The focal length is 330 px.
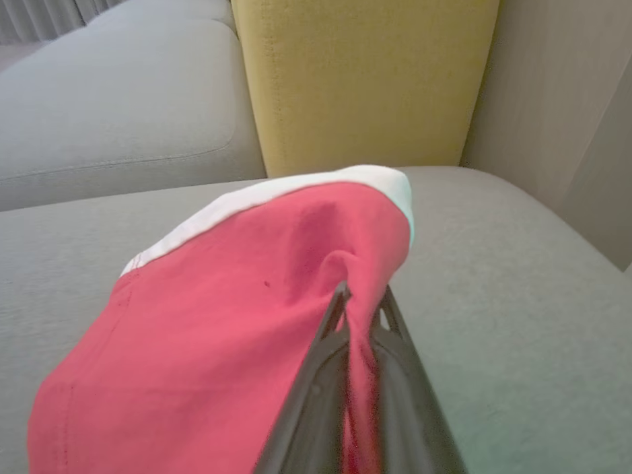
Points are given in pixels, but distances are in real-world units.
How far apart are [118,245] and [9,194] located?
12.69 inches

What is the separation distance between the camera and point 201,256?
0.14 m

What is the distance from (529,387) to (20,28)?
13.428 ft

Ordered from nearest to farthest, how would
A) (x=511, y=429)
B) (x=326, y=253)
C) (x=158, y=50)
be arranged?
(x=326, y=253) < (x=511, y=429) < (x=158, y=50)

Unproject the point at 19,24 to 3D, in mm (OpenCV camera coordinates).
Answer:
(-2345, -1685, 2903)

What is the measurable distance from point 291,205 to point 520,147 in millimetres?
412

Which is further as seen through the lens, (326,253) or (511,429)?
(511,429)

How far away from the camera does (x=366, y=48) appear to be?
387 millimetres

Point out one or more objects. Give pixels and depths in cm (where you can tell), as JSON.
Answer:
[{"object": "white band", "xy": [275, 190]}, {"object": "garment", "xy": [230, 330]}, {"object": "yellow back cushion", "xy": [365, 81], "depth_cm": 41.0}]

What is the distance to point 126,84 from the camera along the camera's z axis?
0.64 m

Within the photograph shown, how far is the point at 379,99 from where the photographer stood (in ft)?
1.39

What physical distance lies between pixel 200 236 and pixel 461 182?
12.07 inches

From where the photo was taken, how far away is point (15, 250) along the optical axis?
0.888 ft

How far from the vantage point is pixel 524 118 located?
397mm

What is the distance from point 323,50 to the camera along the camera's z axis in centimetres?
38.5

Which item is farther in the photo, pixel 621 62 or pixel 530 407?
pixel 621 62

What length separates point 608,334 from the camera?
0.599 ft

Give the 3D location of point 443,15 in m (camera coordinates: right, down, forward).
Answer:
(0.145, -0.253, 0.378)
